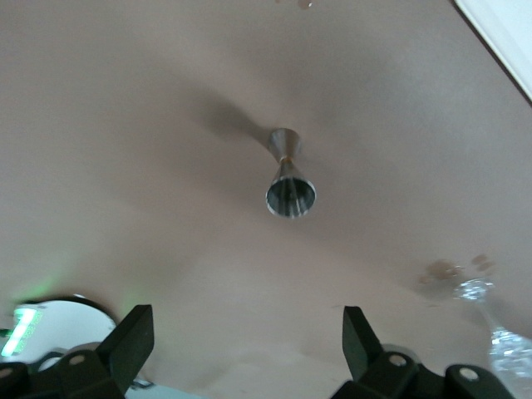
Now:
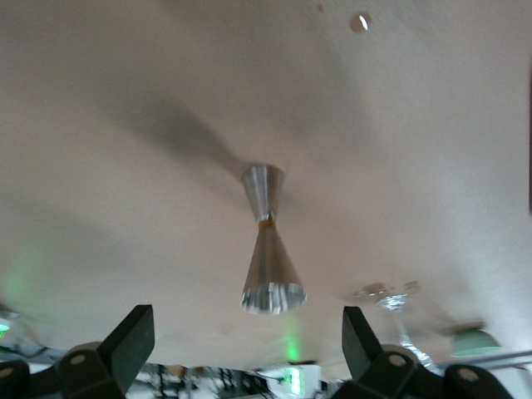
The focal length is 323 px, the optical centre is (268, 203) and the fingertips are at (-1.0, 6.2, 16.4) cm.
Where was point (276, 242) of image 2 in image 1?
[293, 170]
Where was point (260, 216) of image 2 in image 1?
[280, 158]
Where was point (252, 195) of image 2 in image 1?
[274, 150]
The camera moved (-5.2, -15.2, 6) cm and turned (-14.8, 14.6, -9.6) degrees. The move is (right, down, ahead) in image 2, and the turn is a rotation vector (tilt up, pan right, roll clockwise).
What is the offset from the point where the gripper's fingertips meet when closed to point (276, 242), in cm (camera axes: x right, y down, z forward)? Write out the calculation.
Match in image 1: (293, 170)
Lens distortion: small
Corrected for the turn = (293, 170) rotated by (14.8, -14.6, 9.6) degrees = (222, 78)
Parallax in y = 78 - 242 = -164 px
Pixels from centre = 78 - 203 = -125 px
Depth = (focal length * move down - pixels from centre * move ahead) / parallax = (323 * (-15.2) - (-125) * 6) / (-164) = (-4909.6 - (-750)) / (-164) = -4159.6 / (-164) = 25.4 cm
Right of the camera = (x - centre x) * depth / focal length = (276 - 268) * 25.4 / 323 = 0.6 cm
Down from the camera = (y - centre y) * depth / focal length = (242 - 203) * 25.4 / 323 = 3.1 cm
Offset = (right, down, depth) - fingertips = (0.6, 3.1, 25.4) - (-1.0, 6.2, 16.4) = (1.6, -3.1, 9.0) cm
Would the fingertips close on that exact spot? no
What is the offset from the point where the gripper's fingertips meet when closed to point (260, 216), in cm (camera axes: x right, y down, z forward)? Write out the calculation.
Match in image 1: (280, 158)
Lens distortion: small
Corrected for the turn = (280, 158) rotated by (14.8, -14.6, 9.6) degrees = (210, 61)
Parallax in y = 61 - 216 = -155 px
Pixels from centre = 61 - 203 = -142 px
Depth = (focal length * move down - pixels from centre * move ahead) / parallax = (323 * (-15.2) - (-142) * 6) / (-155) = (-4909.6 - (-852)) / (-155) = -4057.6 / (-155) = 26.2 cm
Right of the camera = (x - centre x) * depth / focal length = (260 - 268) * 26.2 / 323 = -0.6 cm
Down from the camera = (y - centre y) * depth / focal length = (216 - 203) * 26.2 / 323 = 1.1 cm
Offset = (right, down, depth) - fingertips = (-0.6, 1.1, 26.2) - (-1.0, 6.2, 16.4) = (0.4, -5.1, 9.8) cm
Would the fingertips close on that exact spot? no
